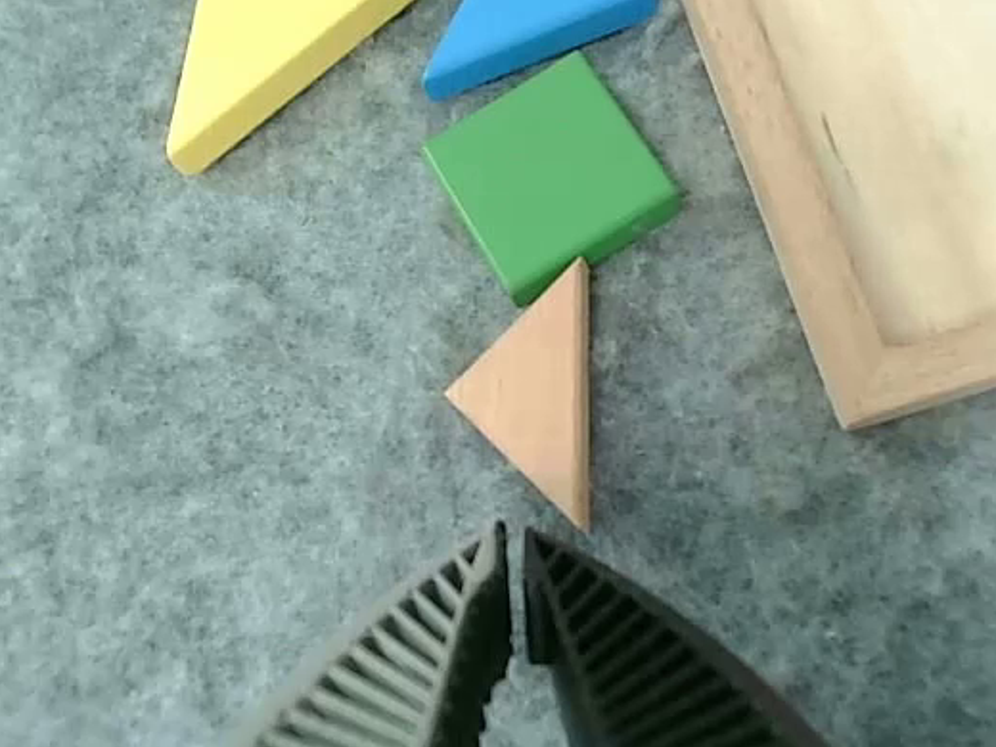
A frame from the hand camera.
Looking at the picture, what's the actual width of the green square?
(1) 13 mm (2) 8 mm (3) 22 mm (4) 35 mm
4
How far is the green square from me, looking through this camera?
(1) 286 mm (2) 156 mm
2
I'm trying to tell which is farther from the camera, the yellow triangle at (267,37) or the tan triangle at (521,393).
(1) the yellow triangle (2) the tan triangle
1
